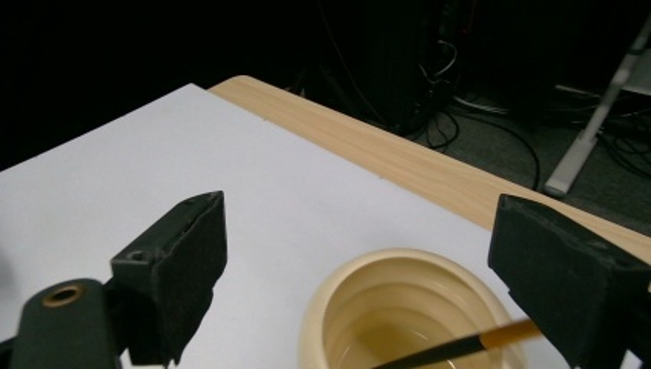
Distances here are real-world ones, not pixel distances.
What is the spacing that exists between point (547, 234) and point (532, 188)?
4.577ft

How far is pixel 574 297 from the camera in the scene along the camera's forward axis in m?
0.069

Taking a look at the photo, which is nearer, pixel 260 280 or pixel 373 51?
pixel 260 280

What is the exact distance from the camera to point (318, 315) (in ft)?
0.519

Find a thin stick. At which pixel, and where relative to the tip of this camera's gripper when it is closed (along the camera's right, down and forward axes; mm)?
[452, 348], offset (51, 70, 44)

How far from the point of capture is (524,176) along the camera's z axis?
51.64 inches

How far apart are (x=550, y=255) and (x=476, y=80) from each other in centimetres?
183.2

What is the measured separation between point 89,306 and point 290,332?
8.61 inches

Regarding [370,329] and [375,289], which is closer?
[375,289]

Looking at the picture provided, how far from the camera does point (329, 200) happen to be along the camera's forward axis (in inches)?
13.66

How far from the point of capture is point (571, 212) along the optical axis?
1.088ft

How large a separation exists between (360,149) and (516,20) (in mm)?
1322

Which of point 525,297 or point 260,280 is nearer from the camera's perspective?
point 525,297

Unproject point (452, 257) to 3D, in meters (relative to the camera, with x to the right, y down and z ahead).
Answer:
(0.109, 0.062, 0.284)

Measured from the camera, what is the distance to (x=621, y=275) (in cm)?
6.0

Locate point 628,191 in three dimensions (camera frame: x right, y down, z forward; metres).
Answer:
(1.101, 0.026, 1.201)

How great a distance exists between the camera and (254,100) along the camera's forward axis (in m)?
0.554

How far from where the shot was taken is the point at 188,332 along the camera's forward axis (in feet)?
0.234
